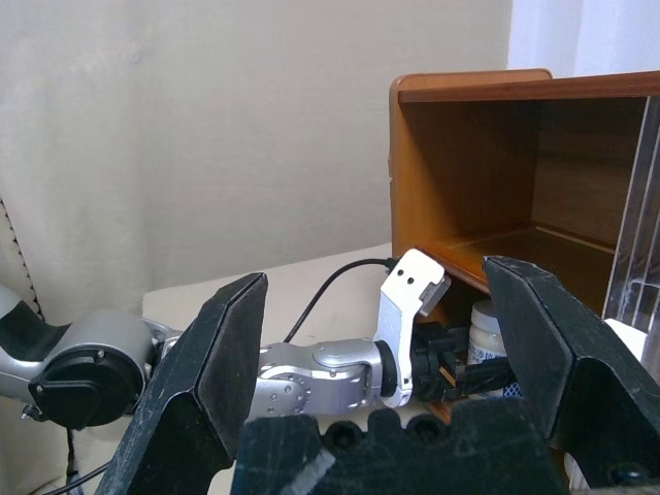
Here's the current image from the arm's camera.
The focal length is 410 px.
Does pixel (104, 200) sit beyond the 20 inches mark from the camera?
yes
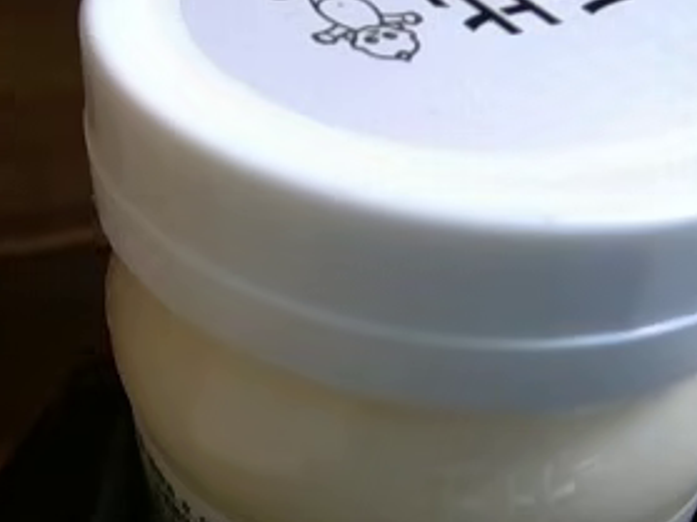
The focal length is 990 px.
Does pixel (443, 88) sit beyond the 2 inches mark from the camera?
yes
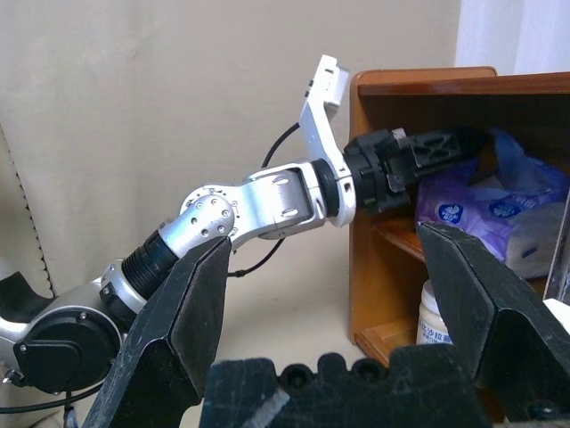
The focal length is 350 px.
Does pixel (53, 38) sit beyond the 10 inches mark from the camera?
yes
